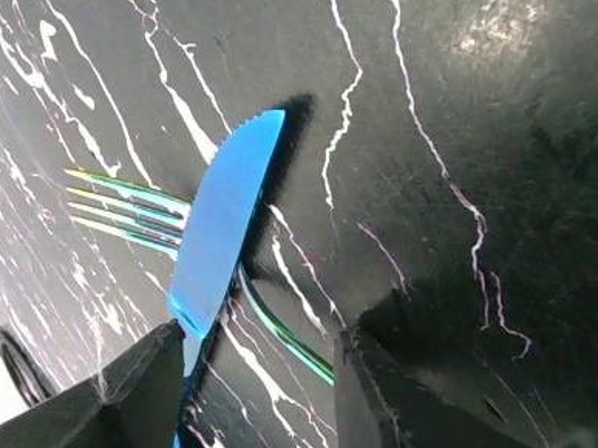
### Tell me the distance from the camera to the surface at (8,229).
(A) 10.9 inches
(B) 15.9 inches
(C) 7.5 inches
(B)

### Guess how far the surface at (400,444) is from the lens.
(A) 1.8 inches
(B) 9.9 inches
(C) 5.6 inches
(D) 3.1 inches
(D)

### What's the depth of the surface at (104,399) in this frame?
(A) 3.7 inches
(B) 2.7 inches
(A)

